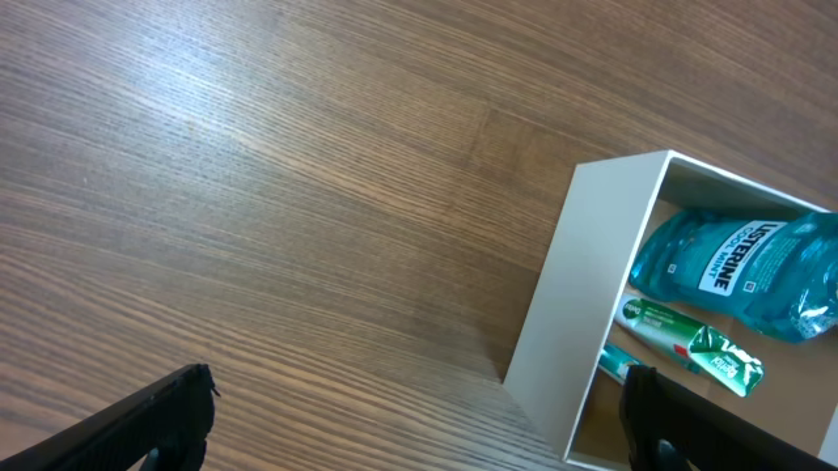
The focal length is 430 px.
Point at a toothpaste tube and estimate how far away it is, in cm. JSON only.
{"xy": [699, 347], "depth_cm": 25.5}
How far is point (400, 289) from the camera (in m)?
0.320
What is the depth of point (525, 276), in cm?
33.3
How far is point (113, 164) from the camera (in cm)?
28.7
